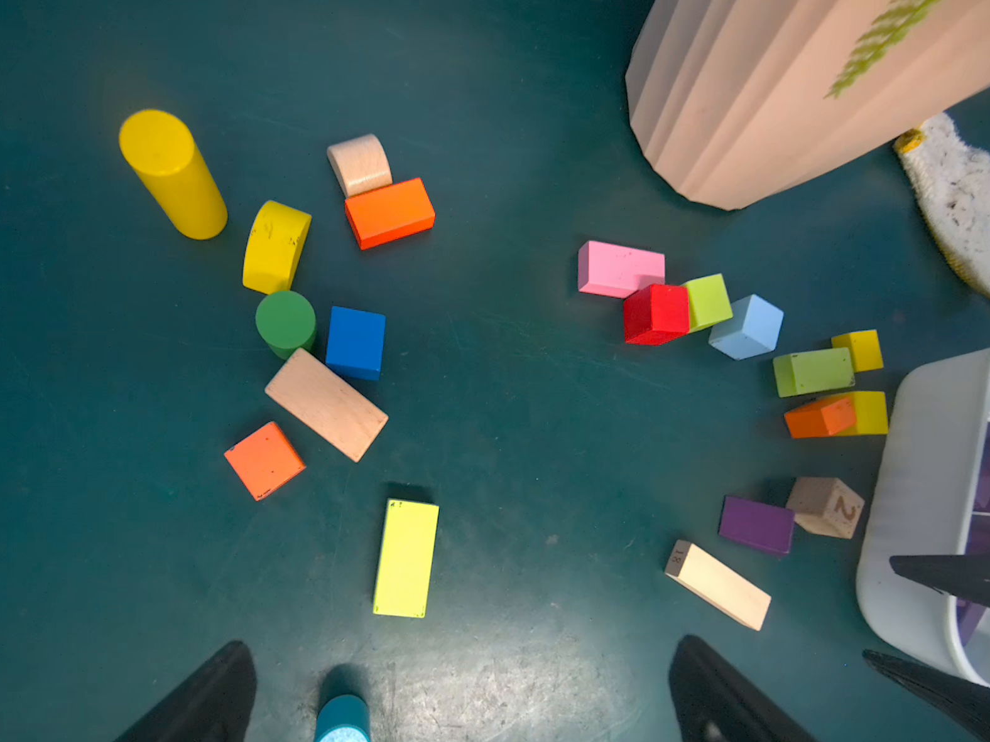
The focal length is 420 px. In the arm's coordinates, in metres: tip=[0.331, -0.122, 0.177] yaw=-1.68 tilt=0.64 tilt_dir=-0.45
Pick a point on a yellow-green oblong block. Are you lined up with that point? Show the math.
Yellow-green oblong block: pixel (407, 559)
Spot straight below the gripper: (396, 541)
Offset right in the image: about 0.007 m
Offset up in the image: about -0.009 m
Image right, in the arm's axes = (cos(yaw), sin(yaw)) = (cos(-1.68), sin(-1.68)) = (-0.109, -0.994)
Image up, in the arm's axes = (-sin(yaw), cos(yaw)) = (0.994, -0.109)
Move = offset right * image right + offset up * image up = 0.007 * (-0.109, -0.994) + (-0.009) * (0.994, -0.109) = (-0.010, -0.006) m
Target = tip + move = (0.331, -0.122) + (-0.010, -0.006) = (0.321, -0.128) m
Length of the move = sqrt((-0.010)^2 + (-0.006)^2) = 0.012 m
Lined up (within 0.02 m)? 0.012 < 0.02, so yes
